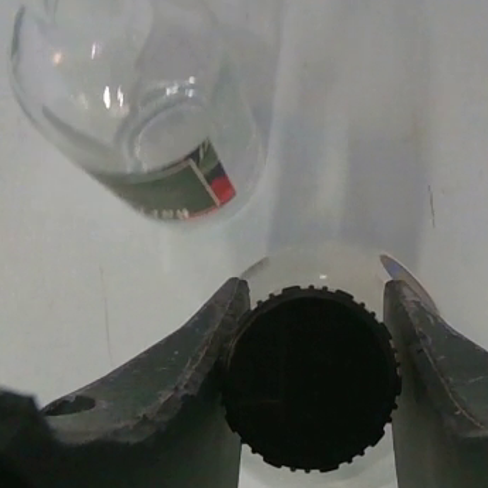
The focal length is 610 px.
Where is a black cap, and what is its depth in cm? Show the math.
Location: (311, 382)
Edges: (299, 468), (326, 289)
Size in the image = sqrt((326 - 299)^2 + (468 - 289)^2) = 181 px
Real size ≈ 2.9 cm
Distance = focal length * real size / size in the image = 610 * 2.9 / 181 = 9.8 cm
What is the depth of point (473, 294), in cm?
35.8
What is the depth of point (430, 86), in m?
0.40
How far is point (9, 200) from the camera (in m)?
0.39
